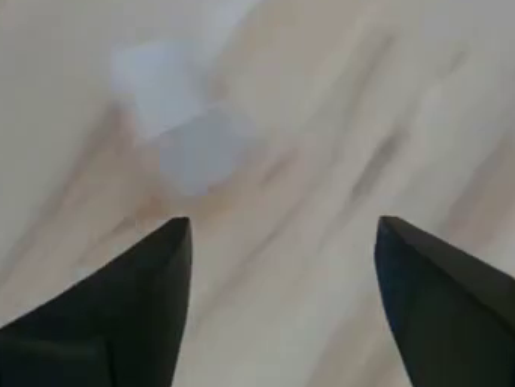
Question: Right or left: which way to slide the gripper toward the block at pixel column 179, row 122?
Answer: I'd say left.

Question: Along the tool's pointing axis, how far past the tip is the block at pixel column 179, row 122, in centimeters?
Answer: Approximately 7.9 centimeters.

